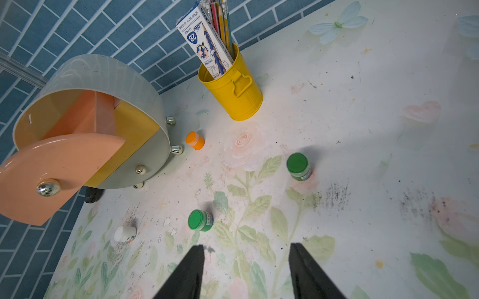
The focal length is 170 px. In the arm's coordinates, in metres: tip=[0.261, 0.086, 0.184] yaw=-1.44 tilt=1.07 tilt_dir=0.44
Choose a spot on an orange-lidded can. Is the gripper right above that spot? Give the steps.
Orange-lidded can: pixel (195, 140)
Going straight down, the gripper lands at: (305, 256)
Error right in the picture ≈ -0.210 m
Error up in the picture ≈ 0.226 m
Picture right, in the arm's axes = (cos(yaw), sin(yaw)) = (cos(-1.44), sin(-1.44)) = (0.130, -0.991)
Picture up, in the arm's axes = (-sin(yaw), cos(yaw)) = (0.991, 0.130)
Move = error right × picture right + error up × picture up = -0.210 × (0.130, -0.991) + 0.226 × (0.991, 0.130) = (0.197, 0.237) m
New position = tip + move = (0.261, 0.086) + (0.197, 0.237) = (0.458, 0.323) m
Length of the move = √(0.197² + 0.237²) = 0.308 m
Lined up (within 0.02 m)? 0.308 ≥ 0.02, so no
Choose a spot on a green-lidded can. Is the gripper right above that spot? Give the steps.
Green-lidded can: pixel (200, 219)
Going straight down, the gripper lands at: (305, 256)
Error right in the picture ≈ -0.165 m
Error up in the picture ≈ 0.053 m
Picture right, in the arm's axes = (cos(yaw), sin(yaw)) = (cos(-1.44), sin(-1.44)) = (0.130, -0.991)
Picture up, in the arm's axes = (-sin(yaw), cos(yaw)) = (0.991, 0.130)
Move = error right × picture right + error up × picture up = -0.165 × (0.130, -0.991) + 0.053 × (0.991, 0.130) = (0.031, 0.170) m
New position = tip + move = (0.261, 0.086) + (0.031, 0.170) = (0.292, 0.256) m
Length of the move = √(0.031² + 0.170²) = 0.173 m
Lined up (within 0.02 m)? 0.173 ≥ 0.02, so no
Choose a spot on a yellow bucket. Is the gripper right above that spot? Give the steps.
Yellow bucket: pixel (235, 89)
Going straight down, the gripper lands at: (305, 256)
Error right in the picture ≈ -0.070 m
Error up in the picture ≈ 0.261 m
Picture right, in the arm's axes = (cos(yaw), sin(yaw)) = (cos(-1.44), sin(-1.44)) = (0.130, -0.991)
Picture up, in the arm's axes = (-sin(yaw), cos(yaw)) = (0.991, 0.130)
Move = error right × picture right + error up × picture up = -0.070 × (0.130, -0.991) + 0.261 × (0.991, 0.130) = (0.250, 0.103) m
New position = tip + move = (0.261, 0.086) + (0.250, 0.103) = (0.511, 0.189) m
Length of the move = √(0.250² + 0.103²) = 0.270 m
Lined up (within 0.02 m)? 0.270 ≥ 0.02, so no
